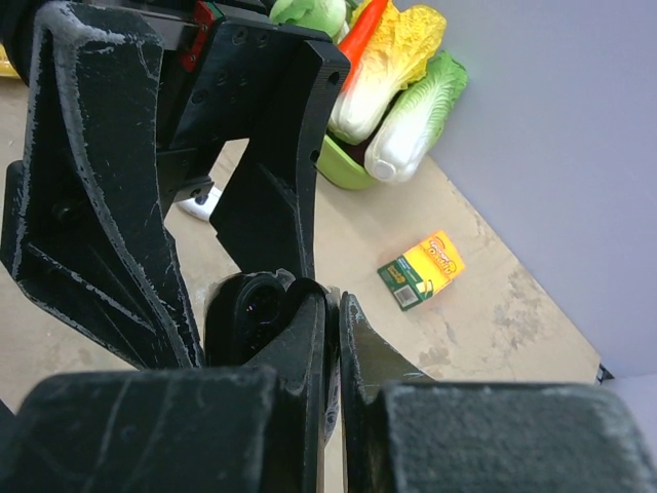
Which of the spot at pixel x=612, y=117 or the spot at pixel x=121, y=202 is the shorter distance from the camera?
the spot at pixel x=121, y=202
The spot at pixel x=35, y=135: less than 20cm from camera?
yes
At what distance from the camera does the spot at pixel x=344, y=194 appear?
roughly 62.4cm
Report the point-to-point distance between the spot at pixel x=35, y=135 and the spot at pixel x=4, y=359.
roughly 36.4cm
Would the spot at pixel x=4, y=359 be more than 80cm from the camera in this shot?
no
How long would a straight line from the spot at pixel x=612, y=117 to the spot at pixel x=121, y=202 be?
roughly 67.3cm
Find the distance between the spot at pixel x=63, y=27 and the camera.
roughly 7.6cm
